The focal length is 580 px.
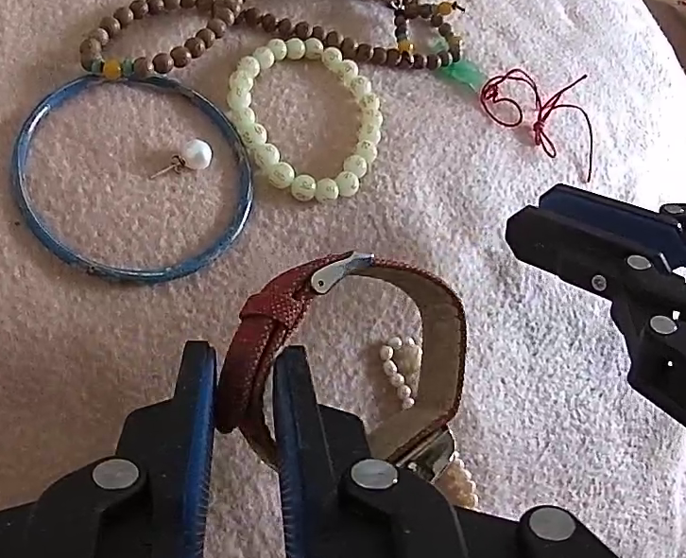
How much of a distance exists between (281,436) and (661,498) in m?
0.221

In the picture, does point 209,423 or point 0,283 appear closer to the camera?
point 209,423

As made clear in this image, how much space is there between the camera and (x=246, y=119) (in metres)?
0.176

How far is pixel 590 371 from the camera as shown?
0.728 ft

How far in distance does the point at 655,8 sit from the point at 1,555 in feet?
5.578

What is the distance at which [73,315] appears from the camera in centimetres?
13.8

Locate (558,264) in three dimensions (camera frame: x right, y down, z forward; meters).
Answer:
(0.067, -0.003, 0.172)

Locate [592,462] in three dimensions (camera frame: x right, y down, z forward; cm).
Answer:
(10.1, 7.3, 20.9)

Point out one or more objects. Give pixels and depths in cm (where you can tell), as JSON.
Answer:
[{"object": "blue bangle", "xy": [135, 176]}, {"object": "cream bead bracelet", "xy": [304, 117]}, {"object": "gold-cased wristwatch", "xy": [253, 350], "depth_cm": 11.3}]

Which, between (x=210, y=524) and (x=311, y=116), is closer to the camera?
(x=210, y=524)

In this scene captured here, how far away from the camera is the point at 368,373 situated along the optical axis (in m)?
0.174

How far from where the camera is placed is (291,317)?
4.64 inches

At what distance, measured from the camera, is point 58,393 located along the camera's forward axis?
130 millimetres

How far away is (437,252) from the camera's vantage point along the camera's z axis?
20.0 centimetres

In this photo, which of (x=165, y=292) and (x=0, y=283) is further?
(x=165, y=292)

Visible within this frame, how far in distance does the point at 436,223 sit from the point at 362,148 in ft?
0.124

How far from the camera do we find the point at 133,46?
171 mm

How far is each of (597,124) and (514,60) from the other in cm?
6.0
